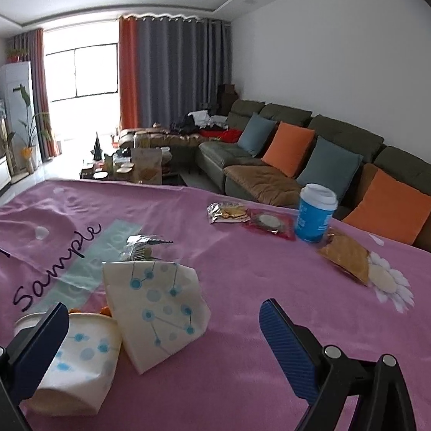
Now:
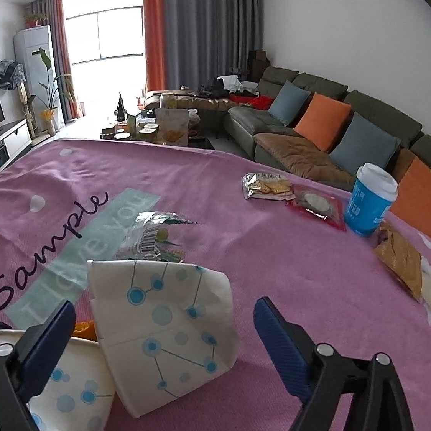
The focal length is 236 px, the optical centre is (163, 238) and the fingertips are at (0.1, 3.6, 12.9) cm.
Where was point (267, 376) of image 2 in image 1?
[233, 339]
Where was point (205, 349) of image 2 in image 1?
[184, 317]
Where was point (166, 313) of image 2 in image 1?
[156, 294]
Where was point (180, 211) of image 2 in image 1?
[159, 234]
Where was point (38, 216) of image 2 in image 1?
[44, 242]
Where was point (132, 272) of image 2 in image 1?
[132, 268]
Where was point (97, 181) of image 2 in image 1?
[90, 215]
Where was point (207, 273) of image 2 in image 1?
[180, 266]
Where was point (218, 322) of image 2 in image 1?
[191, 295]
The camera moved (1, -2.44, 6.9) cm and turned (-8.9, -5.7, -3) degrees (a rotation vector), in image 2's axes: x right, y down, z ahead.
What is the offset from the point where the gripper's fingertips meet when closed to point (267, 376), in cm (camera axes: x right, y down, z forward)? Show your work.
Match in image 1: (233, 339)
Lens distortion: too large to triangulate
Depth by eye ≈ 12.0 cm
Right of the camera ≈ 6.5 cm
Down from the camera ≈ 8.7 cm
From the fingertips = (right, down, depth) − fingertips = (6.5, 8.7, 12.0) − (0.1, 3.6, 12.9) = (6.4, 5.1, -0.9) cm
Is that point where the fingertips would close? no
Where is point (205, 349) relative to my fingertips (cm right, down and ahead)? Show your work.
Match in image 1: (184, 317)
Lens distortion: too large to triangulate
Depth by eye ≈ 11.1 cm
Right of the camera ≈ 2.2 cm
Down from the camera ≈ 5.7 cm
From the fingertips = (right, down, depth) − fingertips = (2.2, 5.7, 11.1) − (0.1, 3.6, 12.9) = (2.1, 2.1, -1.8) cm
Is that point where the fingertips would close? maybe
